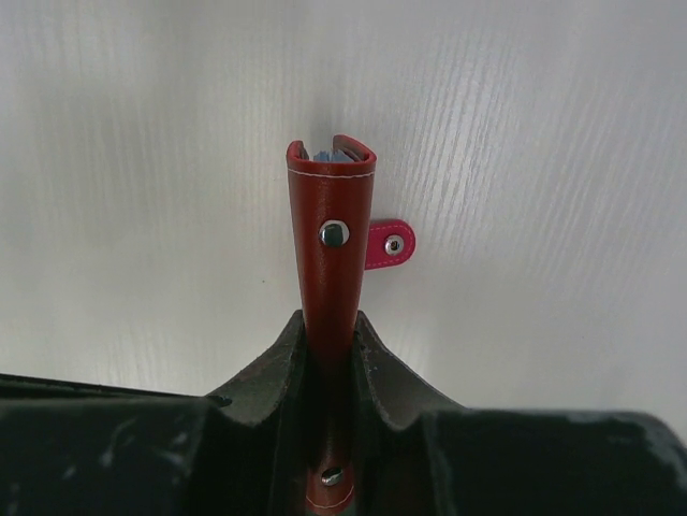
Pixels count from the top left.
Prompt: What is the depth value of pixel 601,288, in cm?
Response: Roughly 20.1 cm

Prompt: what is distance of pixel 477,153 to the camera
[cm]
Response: Roughly 17.6 cm

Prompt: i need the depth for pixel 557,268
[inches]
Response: Roughly 7.8 in

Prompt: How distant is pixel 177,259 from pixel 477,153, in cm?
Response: Roughly 14.5 cm

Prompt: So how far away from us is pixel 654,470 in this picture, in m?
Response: Roughly 0.031 m

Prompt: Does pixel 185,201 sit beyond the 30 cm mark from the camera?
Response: Nope

